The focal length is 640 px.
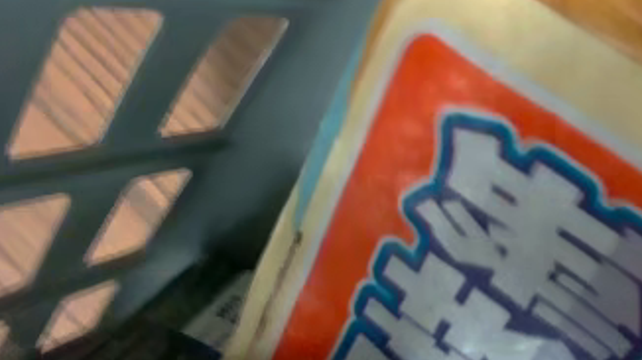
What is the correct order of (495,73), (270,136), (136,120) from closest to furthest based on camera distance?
(495,73)
(136,120)
(270,136)

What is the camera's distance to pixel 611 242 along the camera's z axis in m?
0.061

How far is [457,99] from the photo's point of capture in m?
0.066

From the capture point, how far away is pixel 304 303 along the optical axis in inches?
3.23

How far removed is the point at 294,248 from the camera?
83mm

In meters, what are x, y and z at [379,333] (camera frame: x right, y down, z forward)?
(0.007, 0.018, 0.076)

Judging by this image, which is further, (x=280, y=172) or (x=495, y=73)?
(x=280, y=172)

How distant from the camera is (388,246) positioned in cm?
7.3

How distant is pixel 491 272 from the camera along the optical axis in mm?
67

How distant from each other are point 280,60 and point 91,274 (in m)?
0.059

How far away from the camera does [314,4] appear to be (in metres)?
0.100

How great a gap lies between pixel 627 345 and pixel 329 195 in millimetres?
37

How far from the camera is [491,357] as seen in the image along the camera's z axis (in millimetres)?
69

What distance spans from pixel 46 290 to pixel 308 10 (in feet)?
0.236

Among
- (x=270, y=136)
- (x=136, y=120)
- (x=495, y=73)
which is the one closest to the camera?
(x=495, y=73)

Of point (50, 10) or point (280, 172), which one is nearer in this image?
point (50, 10)

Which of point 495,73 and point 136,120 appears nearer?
point 495,73

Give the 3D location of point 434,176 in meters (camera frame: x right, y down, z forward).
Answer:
(0.012, 0.000, 0.069)

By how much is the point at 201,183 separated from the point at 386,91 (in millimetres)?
65

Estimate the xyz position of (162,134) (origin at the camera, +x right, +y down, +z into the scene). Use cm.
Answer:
(-2.5, -0.7, 10.9)

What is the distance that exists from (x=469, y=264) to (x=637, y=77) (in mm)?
26

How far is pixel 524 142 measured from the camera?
6.3cm

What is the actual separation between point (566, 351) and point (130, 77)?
0.215 feet
